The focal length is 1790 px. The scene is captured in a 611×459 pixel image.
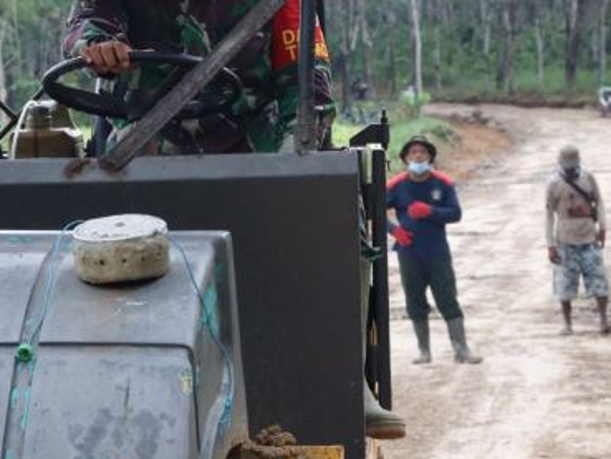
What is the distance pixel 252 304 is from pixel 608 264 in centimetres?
1657

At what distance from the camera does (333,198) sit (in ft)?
11.5

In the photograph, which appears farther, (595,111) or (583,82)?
(583,82)

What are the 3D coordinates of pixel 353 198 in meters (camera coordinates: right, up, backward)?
(0.09, 0.06, -3.53)

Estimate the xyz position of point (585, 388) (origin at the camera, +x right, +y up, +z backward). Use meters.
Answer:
(1.96, -1.12, -12.61)

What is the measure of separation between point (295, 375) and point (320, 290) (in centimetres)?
20

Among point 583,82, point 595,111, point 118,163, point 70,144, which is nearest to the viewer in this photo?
point 118,163

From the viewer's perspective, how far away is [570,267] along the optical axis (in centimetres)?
1542

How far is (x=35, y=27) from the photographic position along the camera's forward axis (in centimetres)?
5001

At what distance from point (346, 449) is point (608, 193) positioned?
23.6 m

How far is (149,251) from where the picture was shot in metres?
2.69

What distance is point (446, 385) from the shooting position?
1295 centimetres

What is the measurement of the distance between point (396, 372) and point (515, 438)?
273cm

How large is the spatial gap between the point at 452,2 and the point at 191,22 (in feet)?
204

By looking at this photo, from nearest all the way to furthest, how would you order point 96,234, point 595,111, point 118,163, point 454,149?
point 96,234 < point 118,163 < point 454,149 < point 595,111

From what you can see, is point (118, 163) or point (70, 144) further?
point (70, 144)

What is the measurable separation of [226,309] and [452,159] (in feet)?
102

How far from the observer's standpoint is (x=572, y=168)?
1544 cm

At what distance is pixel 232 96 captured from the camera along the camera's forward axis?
15.1ft

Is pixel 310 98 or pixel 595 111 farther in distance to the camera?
pixel 595 111

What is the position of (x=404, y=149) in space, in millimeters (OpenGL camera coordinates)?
(800, 641, -14432)

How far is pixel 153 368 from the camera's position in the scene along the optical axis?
8.31 feet

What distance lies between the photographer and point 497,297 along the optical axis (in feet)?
57.6
